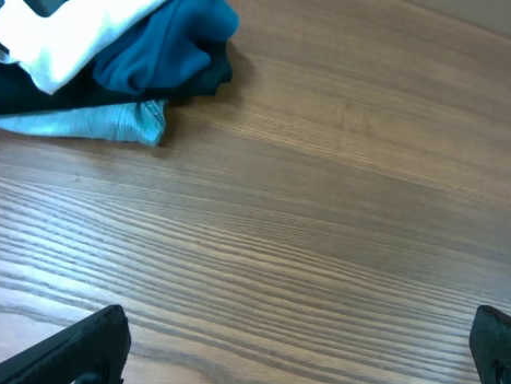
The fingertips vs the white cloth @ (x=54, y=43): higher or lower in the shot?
Lower.

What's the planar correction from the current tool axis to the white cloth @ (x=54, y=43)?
Left 0.20 metres; up 0.06 metres.

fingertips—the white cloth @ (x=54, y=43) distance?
0.31 metres.

